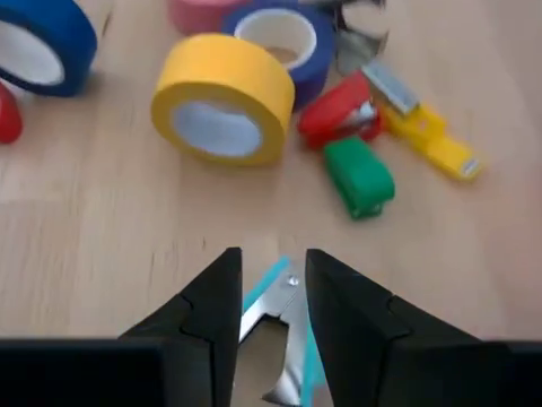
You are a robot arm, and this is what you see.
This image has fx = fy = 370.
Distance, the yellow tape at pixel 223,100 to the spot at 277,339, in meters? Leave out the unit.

0.100

